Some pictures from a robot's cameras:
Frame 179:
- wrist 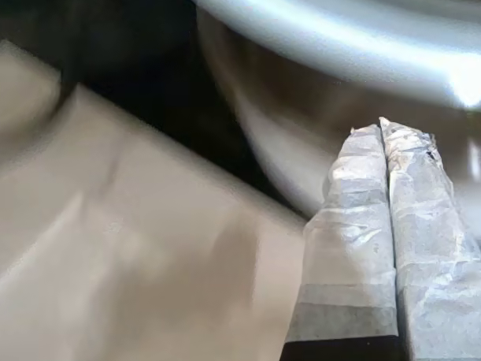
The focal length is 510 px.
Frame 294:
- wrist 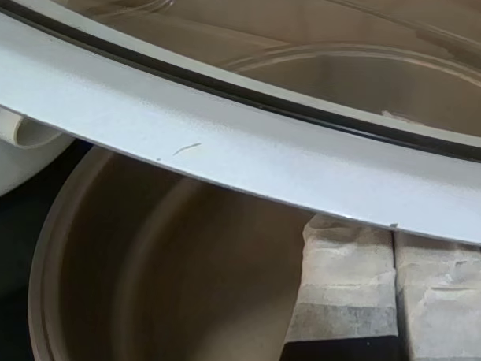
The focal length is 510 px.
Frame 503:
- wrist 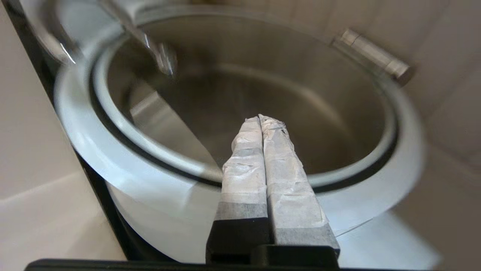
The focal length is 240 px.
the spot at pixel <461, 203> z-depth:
0.313 meters
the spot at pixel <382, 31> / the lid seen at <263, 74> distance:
0.199 meters
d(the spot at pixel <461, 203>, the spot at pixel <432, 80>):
0.173 meters
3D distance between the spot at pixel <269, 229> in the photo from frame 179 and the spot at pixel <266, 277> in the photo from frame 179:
0.037 meters
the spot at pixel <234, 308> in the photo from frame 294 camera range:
0.365 meters
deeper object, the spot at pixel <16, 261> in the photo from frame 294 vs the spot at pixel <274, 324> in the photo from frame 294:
the spot at pixel <16, 261> in the photo from frame 294
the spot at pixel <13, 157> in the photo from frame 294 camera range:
0.481 meters
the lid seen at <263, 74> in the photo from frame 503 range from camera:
0.382 meters
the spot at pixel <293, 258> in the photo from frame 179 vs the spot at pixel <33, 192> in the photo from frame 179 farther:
the spot at pixel <33, 192> in the photo from frame 179
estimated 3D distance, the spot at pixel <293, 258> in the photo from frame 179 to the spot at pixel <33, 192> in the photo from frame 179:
0.220 meters
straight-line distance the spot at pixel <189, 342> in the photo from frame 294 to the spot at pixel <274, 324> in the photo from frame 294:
0.056 meters
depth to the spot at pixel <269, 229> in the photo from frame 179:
0.375 meters
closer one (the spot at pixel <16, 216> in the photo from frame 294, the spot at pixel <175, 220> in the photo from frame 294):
the spot at pixel <175, 220> in the photo from frame 294
